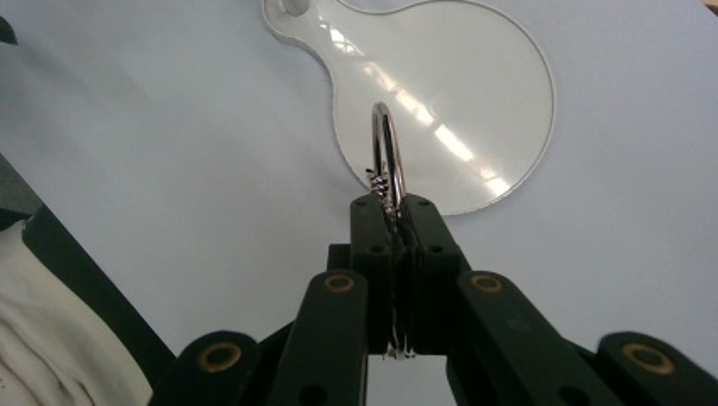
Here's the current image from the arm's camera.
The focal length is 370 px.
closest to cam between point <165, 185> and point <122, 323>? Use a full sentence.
Between point <122, 323> and point <165, 185>, the nearer to the camera turns out to be point <165, 185>.
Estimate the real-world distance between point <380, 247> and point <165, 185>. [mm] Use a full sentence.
The real-world distance between point <380, 247> and point <165, 185> is approximately 301 mm.
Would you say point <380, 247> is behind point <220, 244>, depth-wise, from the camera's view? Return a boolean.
false
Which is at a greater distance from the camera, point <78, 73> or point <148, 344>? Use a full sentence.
Of point <78, 73> and point <148, 344>, the more distant from the viewpoint is point <148, 344>.
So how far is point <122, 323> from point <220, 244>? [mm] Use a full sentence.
The vector from point <122, 323> to point <220, 244> has a length of 195 mm.
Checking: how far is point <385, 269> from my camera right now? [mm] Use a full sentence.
Point <385, 269> sits 80 mm from the camera.
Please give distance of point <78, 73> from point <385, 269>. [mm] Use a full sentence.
A string stretched from point <78, 73> to point <385, 269> would measure 390 mm.
